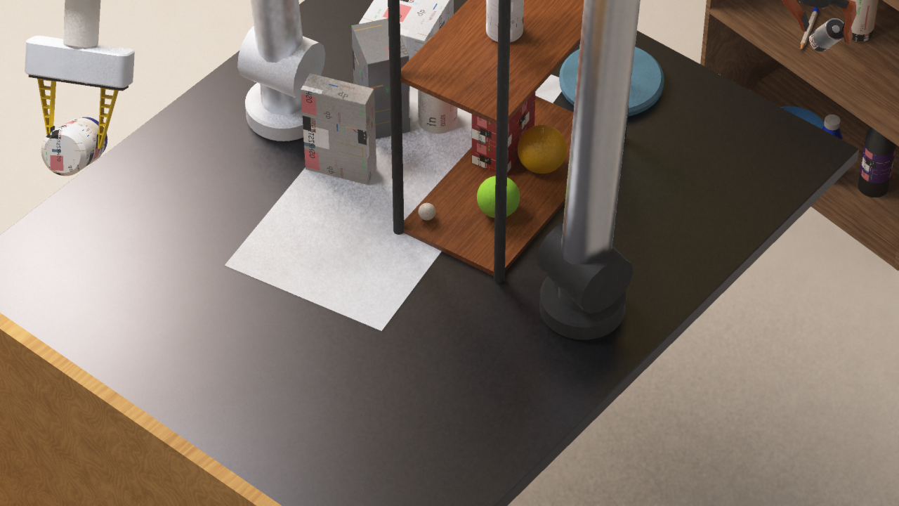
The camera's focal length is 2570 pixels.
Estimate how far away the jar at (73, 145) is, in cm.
352.3
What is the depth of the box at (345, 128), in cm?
399.8
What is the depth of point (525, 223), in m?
3.86
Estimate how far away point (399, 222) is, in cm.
384.2
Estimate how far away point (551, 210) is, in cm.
388.2
